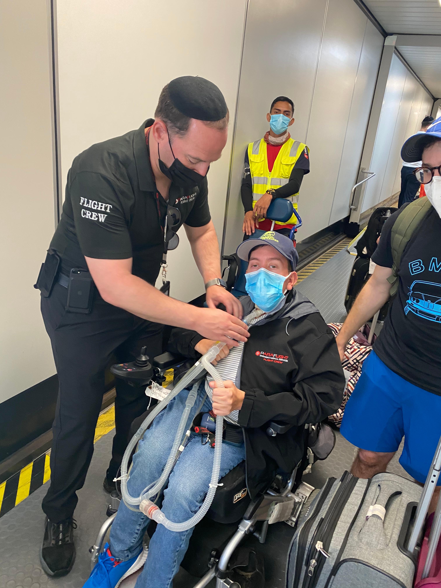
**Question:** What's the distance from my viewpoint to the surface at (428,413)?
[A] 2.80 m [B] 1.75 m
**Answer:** [B]

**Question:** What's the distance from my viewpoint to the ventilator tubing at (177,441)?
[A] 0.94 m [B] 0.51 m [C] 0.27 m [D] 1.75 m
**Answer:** [D]

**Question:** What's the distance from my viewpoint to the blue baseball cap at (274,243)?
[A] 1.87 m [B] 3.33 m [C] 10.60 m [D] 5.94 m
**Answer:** [A]

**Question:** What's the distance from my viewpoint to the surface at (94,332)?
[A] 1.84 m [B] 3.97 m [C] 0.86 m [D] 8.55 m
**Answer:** [A]

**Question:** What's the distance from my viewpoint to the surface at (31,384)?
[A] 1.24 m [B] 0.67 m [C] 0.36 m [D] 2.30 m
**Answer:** [D]

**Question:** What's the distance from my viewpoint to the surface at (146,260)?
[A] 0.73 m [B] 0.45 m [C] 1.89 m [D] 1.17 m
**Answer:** [C]

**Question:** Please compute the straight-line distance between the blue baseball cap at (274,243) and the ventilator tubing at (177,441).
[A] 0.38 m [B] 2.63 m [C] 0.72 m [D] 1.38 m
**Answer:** [C]

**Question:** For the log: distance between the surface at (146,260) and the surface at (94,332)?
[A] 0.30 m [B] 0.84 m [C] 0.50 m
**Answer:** [A]

